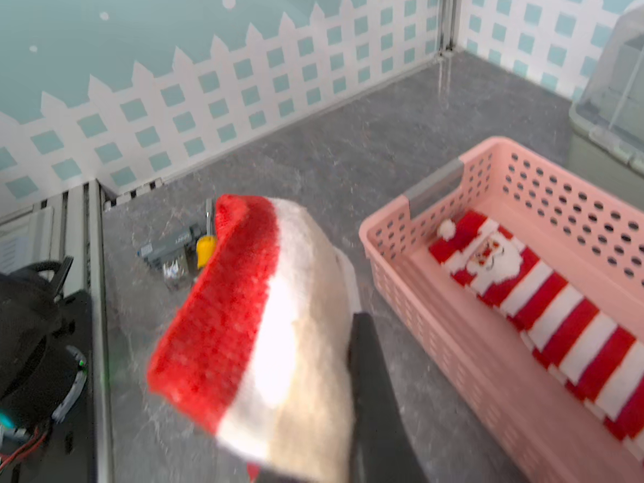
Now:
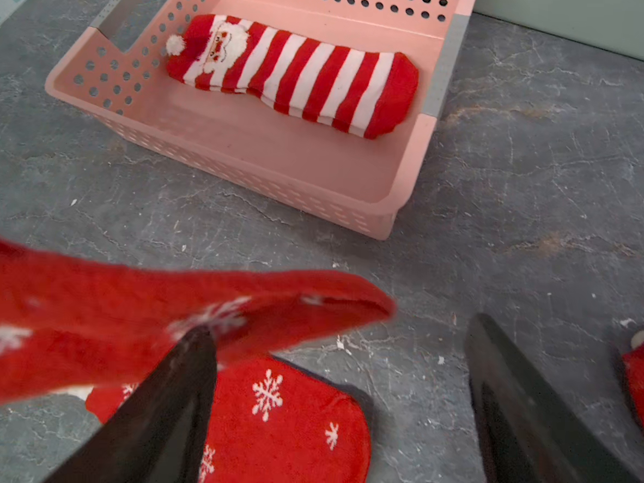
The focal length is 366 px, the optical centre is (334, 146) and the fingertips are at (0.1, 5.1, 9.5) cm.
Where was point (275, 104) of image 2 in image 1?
[538, 352]
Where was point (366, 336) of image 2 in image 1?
out of view
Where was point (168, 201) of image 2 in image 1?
[399, 378]
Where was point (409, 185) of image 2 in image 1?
out of view
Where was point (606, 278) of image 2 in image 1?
out of view
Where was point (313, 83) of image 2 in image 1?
[591, 358]
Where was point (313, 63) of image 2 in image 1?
[592, 334]
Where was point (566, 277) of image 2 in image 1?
out of view
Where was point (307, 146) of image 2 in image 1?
[572, 427]
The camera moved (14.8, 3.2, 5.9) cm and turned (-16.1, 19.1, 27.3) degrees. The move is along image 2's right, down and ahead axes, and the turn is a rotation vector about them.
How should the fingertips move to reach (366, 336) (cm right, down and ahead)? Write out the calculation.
Same point in image 1: out of view, so can't triangulate
Depth ≈ 24.5 cm
Right of the camera ≈ 2.2 cm
Down from the camera ≈ 11.9 cm
Offset = (right, down, depth) - fingertips = (2.2, 11.9, 24.5) - (0.1, 5.1, 9.5) = (2.1, 6.8, 15.0) cm
Would the fingertips close on that exact spot? no
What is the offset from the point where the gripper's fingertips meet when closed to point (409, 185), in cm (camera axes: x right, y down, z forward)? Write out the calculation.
Same point in image 1: out of view, so can't triangulate
Depth ≈ 19.9 cm
Right of the camera = (x - centre x) * depth / focal length = (409 - 334) * 19.9 / 366 = 4.1 cm
Down from the camera = (y - centre y) * depth / focal length = (185 - 146) * 19.9 / 366 = 2.1 cm
Offset = (right, down, depth) - fingertips = (4.1, 2.1, 19.9) - (0.1, 5.1, 9.5) = (4.0, -3.0, 10.4) cm
Would the fingertips close on that exact spot? no
